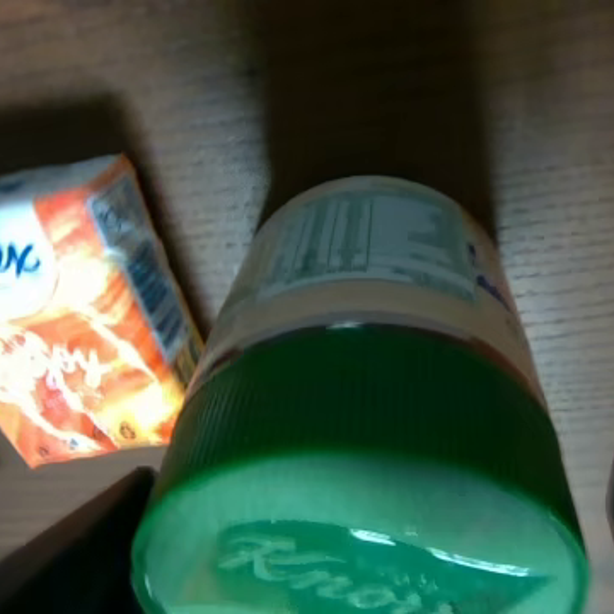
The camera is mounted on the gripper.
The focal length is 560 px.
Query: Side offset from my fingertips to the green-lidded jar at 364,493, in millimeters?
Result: Should be 1 millimeter to the left.
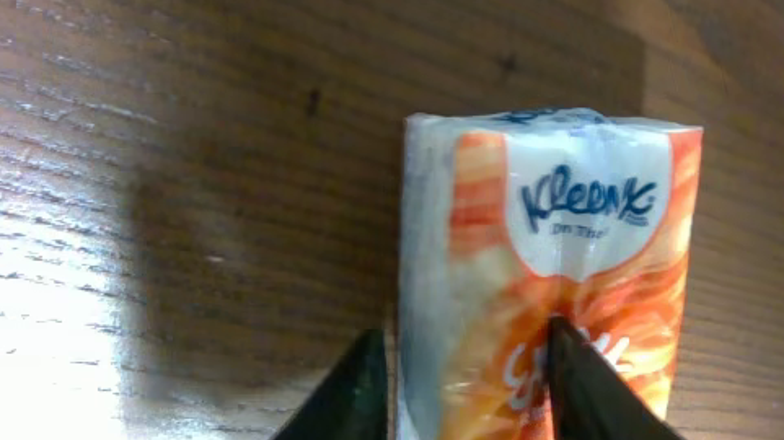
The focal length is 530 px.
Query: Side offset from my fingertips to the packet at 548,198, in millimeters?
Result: Should be 15 millimeters to the right.
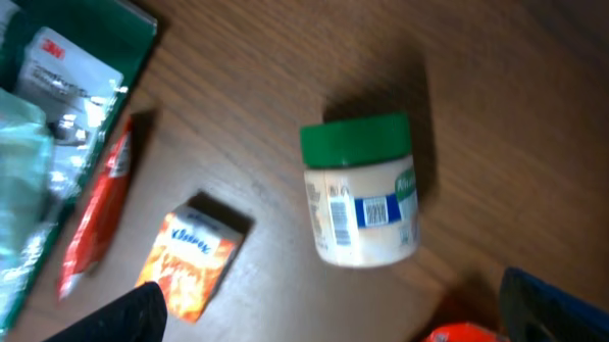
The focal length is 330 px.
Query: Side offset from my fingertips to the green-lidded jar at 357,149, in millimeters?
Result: Should be 18 millimeters to the right.
